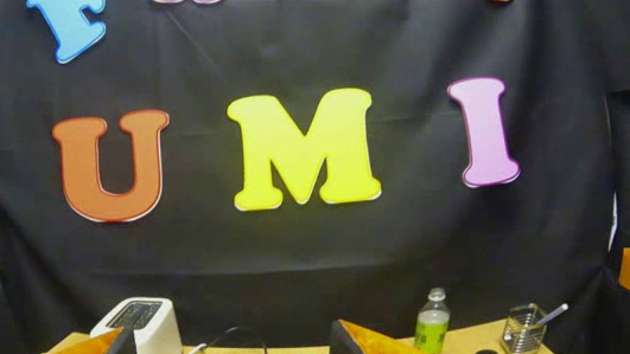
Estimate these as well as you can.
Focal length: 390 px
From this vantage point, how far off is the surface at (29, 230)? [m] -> It's about 0.77 meters away.
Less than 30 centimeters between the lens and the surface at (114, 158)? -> No.
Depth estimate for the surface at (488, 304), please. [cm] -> Close to 88 centimeters.
